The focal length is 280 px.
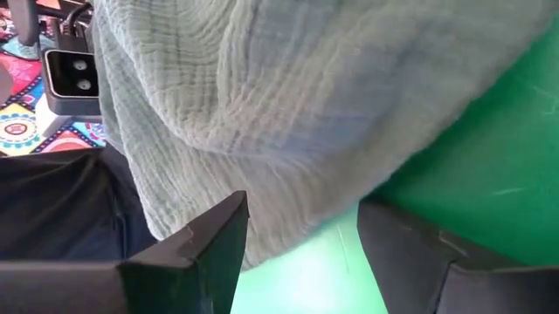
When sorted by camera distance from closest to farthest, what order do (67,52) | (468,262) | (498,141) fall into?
1. (468,262)
2. (498,141)
3. (67,52)

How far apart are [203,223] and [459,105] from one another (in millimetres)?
79

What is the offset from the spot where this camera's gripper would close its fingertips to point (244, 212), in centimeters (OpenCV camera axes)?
(-2.1, 0.0, -1.3)

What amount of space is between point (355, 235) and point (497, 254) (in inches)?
2.23

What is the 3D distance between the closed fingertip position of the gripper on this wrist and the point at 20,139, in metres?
2.113

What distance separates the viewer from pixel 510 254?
0.253 ft

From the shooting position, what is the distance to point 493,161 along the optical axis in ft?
0.258

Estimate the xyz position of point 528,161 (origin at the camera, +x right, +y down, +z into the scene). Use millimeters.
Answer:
(66, 1, 73)

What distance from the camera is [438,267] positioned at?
0.064 m

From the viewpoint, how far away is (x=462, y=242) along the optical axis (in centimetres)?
6.4

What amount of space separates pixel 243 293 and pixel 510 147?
5.91 inches

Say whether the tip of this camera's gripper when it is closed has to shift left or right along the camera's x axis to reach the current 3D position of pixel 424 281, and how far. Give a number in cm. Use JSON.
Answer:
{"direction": "right", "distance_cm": 2.6}

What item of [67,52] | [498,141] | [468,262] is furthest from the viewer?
[67,52]

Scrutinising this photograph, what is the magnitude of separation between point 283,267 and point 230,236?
7.5 cm

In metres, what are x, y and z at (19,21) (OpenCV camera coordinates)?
(-1.394, -0.734, 1.522)

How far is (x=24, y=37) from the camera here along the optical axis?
4.930 ft

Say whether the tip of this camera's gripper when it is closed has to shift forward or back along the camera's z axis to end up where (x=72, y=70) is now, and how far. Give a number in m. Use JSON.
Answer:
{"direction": "forward", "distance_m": 0.113}

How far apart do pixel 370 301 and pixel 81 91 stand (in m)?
0.245

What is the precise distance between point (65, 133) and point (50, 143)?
107 mm

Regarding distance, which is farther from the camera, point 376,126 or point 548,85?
point 376,126

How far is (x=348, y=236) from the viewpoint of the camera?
11.6cm

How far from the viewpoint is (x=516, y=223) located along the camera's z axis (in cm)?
7.6

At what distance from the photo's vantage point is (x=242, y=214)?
0.300 feet

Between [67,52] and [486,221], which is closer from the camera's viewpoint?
[486,221]

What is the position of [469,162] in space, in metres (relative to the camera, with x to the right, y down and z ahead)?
(0.057, 0.002, 0.082)

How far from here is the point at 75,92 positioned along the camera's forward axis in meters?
0.217
